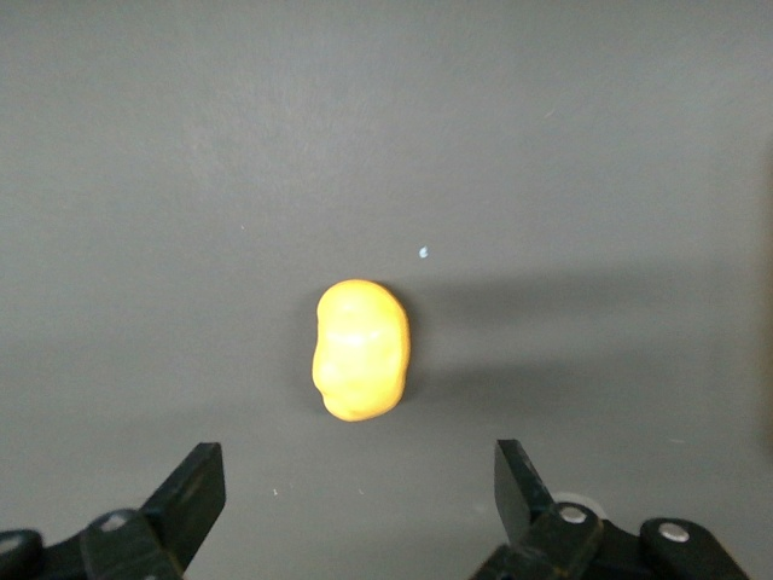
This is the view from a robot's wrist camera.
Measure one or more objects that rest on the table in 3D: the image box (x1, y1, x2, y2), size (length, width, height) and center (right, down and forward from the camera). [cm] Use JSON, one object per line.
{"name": "yellow toy potato", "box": [312, 279, 409, 422], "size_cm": [8.6, 5.9, 5.0], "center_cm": [-1.5, 3.7, 31.3]}

